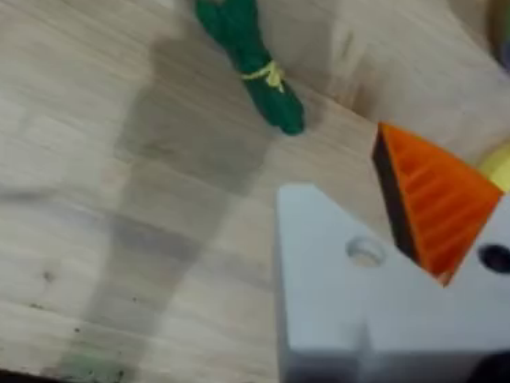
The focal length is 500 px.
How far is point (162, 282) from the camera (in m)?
0.36
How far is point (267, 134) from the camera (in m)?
0.34
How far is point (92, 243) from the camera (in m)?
0.33
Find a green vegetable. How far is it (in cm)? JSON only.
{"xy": [251, 52], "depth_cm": 30.3}
